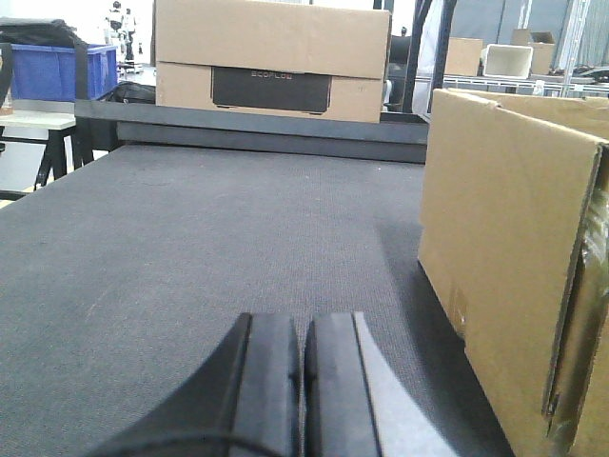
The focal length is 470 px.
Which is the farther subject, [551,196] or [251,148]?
[251,148]

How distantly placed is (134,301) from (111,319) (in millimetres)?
30

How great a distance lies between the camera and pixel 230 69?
931mm

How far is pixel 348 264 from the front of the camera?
507mm

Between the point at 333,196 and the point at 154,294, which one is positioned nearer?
the point at 154,294

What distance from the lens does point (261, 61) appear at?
92.6 cm

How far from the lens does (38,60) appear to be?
4.504ft

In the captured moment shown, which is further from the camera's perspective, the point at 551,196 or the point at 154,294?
the point at 154,294

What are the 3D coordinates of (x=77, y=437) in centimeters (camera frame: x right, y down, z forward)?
(-12.4, 13.2, 27.2)

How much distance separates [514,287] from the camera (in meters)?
0.273

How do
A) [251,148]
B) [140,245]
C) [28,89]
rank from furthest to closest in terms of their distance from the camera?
[28,89] → [251,148] → [140,245]

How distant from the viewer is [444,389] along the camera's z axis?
326 mm

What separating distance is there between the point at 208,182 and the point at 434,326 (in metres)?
0.463

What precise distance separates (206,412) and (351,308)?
36.4 cm

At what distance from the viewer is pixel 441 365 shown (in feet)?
1.151

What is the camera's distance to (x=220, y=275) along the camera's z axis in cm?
46.4

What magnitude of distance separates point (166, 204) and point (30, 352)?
33.1 centimetres

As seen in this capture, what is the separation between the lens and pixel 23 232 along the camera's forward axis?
53.8 cm

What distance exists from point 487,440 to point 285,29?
31.61 inches

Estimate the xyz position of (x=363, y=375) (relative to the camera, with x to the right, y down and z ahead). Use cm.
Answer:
(1.2, 2.8, 7.9)

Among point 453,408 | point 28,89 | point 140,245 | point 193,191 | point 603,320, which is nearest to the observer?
point 603,320

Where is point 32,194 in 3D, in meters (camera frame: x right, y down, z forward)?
(-0.366, -0.020, 0.667)

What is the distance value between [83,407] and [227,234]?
0.948 ft
